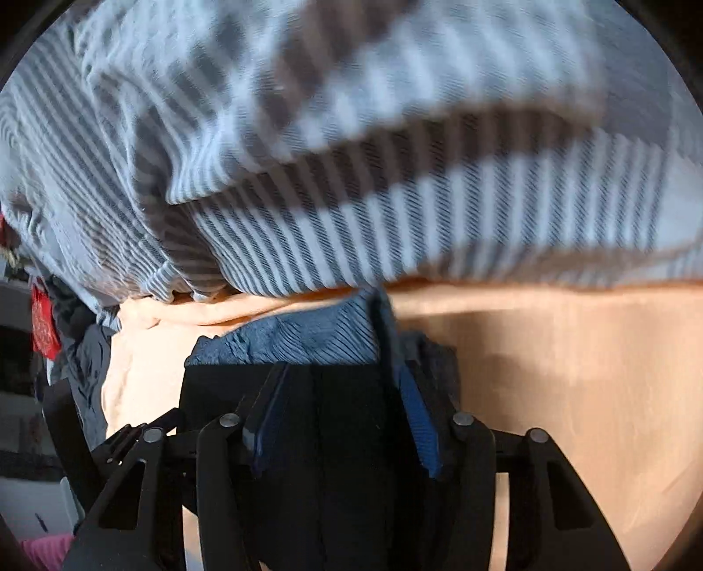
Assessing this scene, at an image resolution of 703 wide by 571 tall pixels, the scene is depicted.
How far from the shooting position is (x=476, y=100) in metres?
0.06

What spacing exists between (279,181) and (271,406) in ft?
0.32

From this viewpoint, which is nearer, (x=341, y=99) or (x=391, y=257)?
(x=341, y=99)

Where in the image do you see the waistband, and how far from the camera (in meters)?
(308,338), 0.140 meters

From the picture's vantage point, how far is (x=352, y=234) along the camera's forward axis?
137 mm

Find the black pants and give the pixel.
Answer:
(342, 461)

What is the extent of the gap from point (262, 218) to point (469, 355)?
0.532ft

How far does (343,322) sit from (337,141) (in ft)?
0.27

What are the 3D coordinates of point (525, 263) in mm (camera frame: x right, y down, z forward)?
(93, -18, 120)

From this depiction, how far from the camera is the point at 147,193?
0.422 ft

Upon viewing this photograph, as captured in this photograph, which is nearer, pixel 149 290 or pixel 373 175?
pixel 373 175

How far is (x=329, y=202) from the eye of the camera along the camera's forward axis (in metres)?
0.12

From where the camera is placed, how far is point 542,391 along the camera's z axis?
0.14 m

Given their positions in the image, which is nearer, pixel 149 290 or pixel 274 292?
pixel 274 292

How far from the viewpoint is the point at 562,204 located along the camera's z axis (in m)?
0.08

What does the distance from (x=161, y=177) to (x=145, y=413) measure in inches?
15.78

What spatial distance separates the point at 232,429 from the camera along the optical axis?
0.225 ft

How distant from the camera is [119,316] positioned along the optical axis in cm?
43.8

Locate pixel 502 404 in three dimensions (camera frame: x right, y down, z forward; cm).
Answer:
(10.6, 7.3, 15.5)
